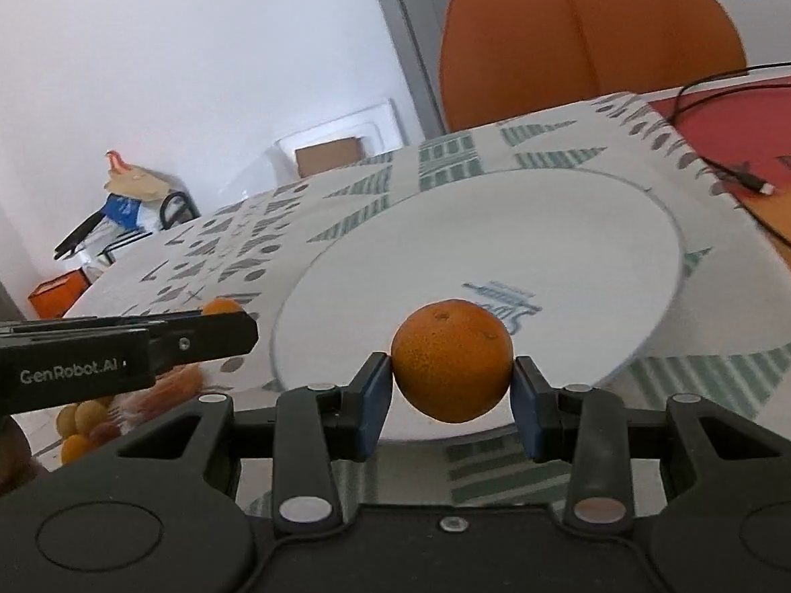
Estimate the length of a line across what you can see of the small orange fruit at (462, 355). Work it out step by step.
Real size ≈ 3.2 cm
Endpoints: (399, 387), (507, 333)
Size in pixels = √((507 - 399)² + (387 - 333)²) = 121 px
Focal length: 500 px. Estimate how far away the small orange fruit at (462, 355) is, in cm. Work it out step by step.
Distance = focal length × real size / size in pixels = 500 × 3.2 / 121 = 13.2 cm
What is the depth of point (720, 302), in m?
0.213
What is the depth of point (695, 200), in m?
0.275
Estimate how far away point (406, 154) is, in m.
0.519
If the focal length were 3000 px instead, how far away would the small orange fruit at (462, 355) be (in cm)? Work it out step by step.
Distance = focal length × real size / size in pixels = 3000 × 3.2 / 121 = 79.3 cm
